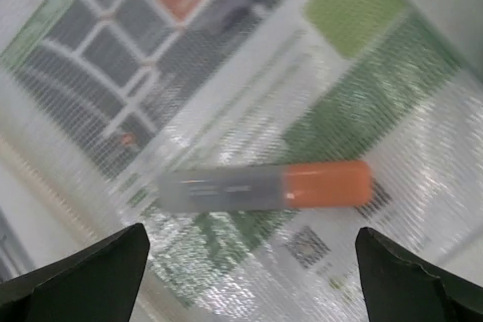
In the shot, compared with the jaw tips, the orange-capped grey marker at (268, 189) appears higher.
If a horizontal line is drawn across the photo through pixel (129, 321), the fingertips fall above it.
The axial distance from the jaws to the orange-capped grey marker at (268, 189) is 2in.
